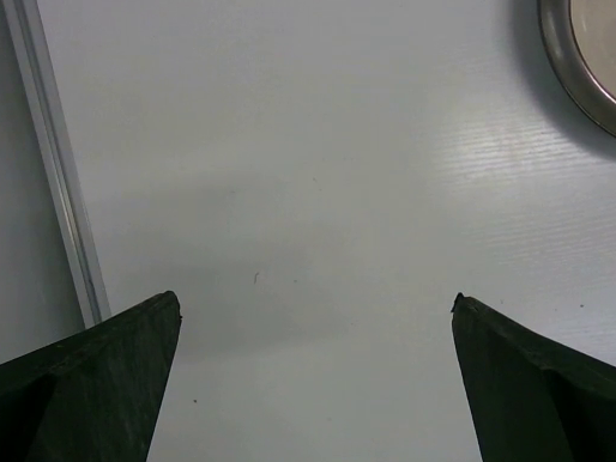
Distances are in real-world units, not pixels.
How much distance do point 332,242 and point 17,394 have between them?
30.8 centimetres

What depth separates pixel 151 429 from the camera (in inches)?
5.06

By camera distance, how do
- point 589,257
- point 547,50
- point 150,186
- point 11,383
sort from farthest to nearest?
point 150,186 → point 589,257 → point 547,50 → point 11,383

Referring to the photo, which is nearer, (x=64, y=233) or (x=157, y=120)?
(x=157, y=120)

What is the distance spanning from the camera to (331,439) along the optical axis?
0.397 meters

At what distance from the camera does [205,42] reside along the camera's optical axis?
37.2cm

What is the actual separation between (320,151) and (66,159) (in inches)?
8.36

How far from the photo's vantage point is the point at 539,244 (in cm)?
35.5

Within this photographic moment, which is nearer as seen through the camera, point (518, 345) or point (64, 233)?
point (518, 345)

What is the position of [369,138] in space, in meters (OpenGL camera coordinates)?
(0.048, 0.071, -0.363)

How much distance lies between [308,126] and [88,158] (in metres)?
0.184

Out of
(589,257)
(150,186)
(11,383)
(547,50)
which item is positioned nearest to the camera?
(11,383)

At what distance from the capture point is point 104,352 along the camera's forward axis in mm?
103

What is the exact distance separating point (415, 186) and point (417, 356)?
13.9 centimetres

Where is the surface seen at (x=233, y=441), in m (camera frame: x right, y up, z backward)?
(-0.066, -0.185, -0.410)

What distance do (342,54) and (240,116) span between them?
0.092m

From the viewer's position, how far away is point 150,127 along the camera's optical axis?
386 millimetres

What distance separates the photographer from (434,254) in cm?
36.7

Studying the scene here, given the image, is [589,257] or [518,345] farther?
[589,257]

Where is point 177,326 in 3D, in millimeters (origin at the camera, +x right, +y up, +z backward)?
(-41, -30, -150)

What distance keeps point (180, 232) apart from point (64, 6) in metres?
0.198

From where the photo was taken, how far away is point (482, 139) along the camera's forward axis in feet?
1.153

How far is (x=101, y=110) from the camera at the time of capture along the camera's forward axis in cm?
39.0
